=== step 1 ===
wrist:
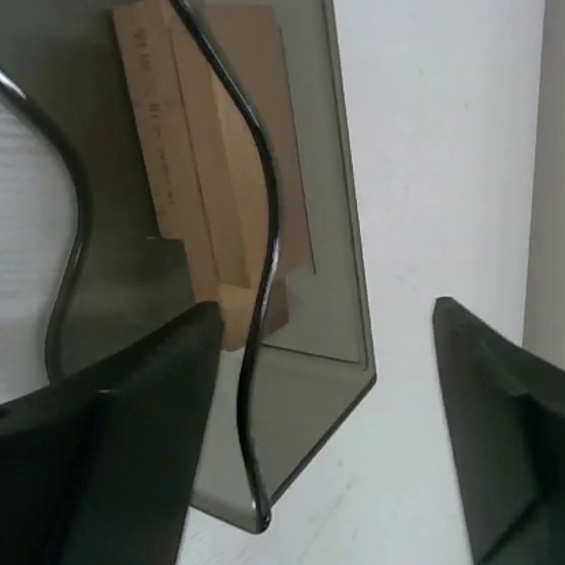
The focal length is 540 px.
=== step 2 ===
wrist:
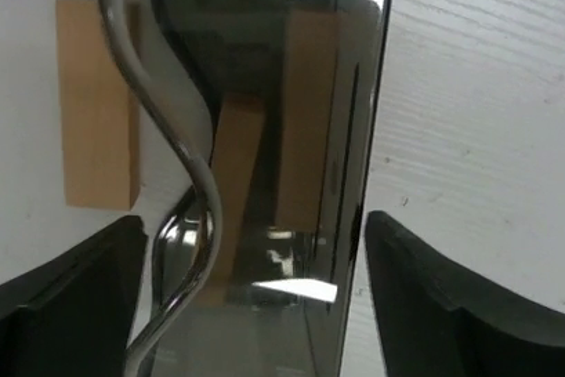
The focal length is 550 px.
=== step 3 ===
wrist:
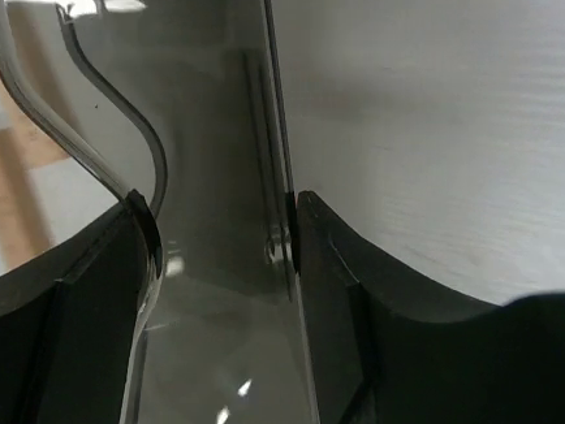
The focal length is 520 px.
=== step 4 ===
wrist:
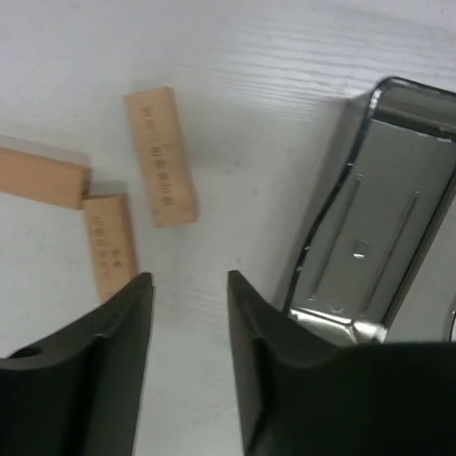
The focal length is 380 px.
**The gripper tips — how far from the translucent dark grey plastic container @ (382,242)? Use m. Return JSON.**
{"value_m": 0.126}

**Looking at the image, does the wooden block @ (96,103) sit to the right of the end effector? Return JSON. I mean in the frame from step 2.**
{"value": false}

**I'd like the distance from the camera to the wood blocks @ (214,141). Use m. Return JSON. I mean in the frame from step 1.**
{"value_m": 0.160}

